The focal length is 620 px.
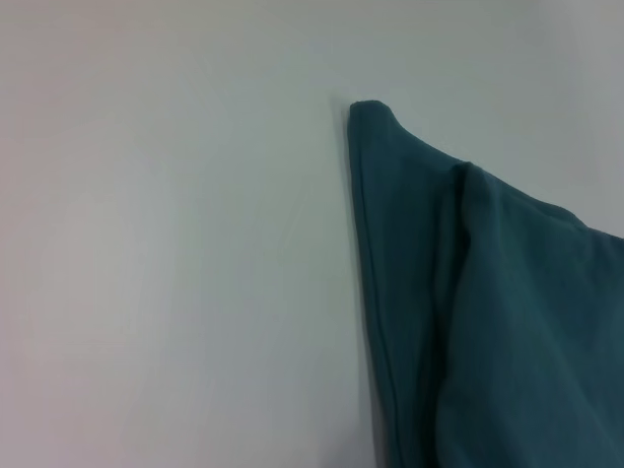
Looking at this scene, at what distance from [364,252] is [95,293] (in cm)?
12.3

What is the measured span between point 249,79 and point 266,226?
8.3cm

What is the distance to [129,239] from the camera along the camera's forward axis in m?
0.204

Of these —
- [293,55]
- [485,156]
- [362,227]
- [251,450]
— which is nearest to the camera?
[251,450]

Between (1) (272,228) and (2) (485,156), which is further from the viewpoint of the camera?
(2) (485,156)

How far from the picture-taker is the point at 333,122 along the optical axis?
1.033ft

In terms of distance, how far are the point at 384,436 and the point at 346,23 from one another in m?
0.254

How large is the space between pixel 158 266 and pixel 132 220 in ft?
0.060

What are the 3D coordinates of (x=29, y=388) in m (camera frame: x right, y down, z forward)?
(-0.074, 0.041, 0.162)

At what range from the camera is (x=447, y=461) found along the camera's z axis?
220mm

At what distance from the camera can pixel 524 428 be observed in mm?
227

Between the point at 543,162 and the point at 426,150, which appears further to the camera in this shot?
the point at 543,162

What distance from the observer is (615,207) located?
1.614ft

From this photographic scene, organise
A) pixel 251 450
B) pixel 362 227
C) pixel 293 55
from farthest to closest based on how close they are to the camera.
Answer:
pixel 293 55
pixel 362 227
pixel 251 450

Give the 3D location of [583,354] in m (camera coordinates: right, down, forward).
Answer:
(0.131, 0.059, 0.304)

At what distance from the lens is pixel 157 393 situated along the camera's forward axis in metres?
0.183

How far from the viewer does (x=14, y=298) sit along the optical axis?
0.565 feet

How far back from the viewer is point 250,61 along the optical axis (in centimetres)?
29.9

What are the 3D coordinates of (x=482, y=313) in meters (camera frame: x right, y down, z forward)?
(0.069, 0.032, 0.254)

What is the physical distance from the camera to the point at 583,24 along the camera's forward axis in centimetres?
73.8

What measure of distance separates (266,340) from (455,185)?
0.505ft

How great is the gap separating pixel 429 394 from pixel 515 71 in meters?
0.357
